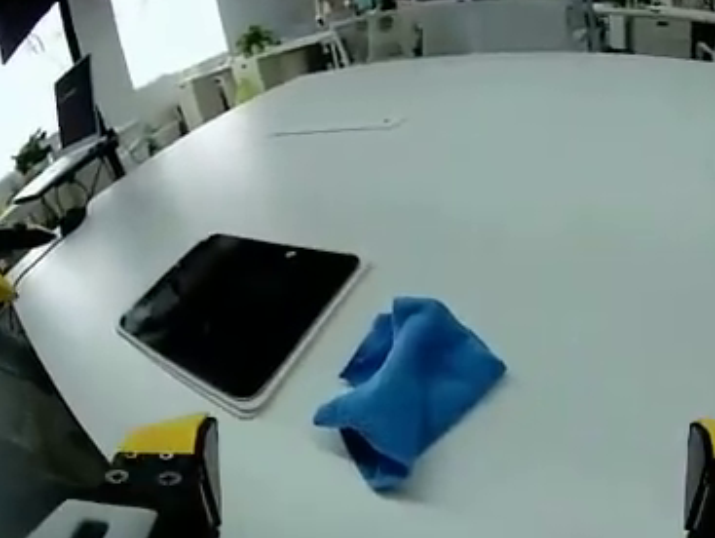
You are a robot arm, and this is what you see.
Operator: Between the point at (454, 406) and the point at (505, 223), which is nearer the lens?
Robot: The point at (454, 406)
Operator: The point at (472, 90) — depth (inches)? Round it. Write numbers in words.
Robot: Twenty-eight inches
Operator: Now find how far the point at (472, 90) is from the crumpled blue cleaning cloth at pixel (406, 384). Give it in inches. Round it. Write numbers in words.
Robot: Twenty-six inches
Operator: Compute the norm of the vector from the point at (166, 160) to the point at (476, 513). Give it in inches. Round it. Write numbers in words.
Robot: Thirty-eight inches
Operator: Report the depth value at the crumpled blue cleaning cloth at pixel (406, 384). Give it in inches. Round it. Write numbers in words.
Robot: Eight inches
